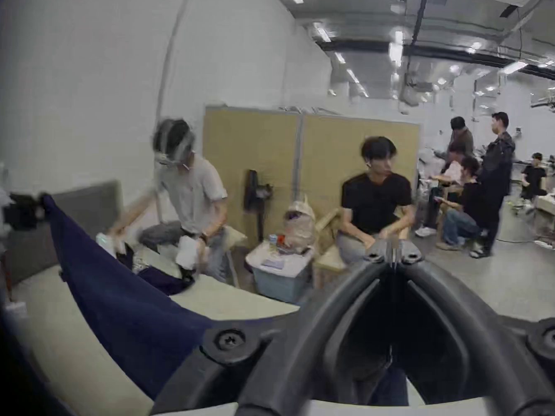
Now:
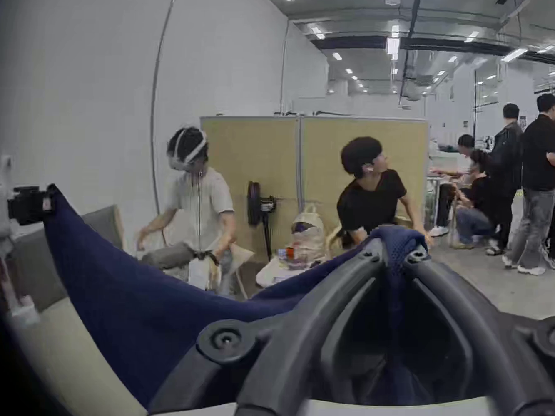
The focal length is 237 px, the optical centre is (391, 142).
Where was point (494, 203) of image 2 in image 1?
[482, 208]
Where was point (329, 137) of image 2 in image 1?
[329, 134]
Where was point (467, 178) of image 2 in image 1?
[458, 183]
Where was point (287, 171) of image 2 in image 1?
[285, 163]
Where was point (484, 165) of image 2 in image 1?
[474, 171]
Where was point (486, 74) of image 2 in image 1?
[486, 85]
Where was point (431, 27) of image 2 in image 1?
[435, 35]
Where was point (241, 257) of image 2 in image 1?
[233, 239]
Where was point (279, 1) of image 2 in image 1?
[288, 2]
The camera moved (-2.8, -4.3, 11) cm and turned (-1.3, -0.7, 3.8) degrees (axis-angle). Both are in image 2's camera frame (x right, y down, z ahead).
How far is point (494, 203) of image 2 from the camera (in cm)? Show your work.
Match in image 1: (482, 208)
Lens distortion: too large to triangulate
Depth by eye ~ 241.8 cm
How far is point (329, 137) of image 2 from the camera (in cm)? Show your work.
Match in image 1: (329, 134)
Lens distortion: small
Without the rotation = (329, 134) rotated by (1.3, 0.7, -3.8) degrees = (331, 133)
Disparity in y = 133 - 137 = -4 px, too small to triangulate
Depth by eye ~ 177.4 cm
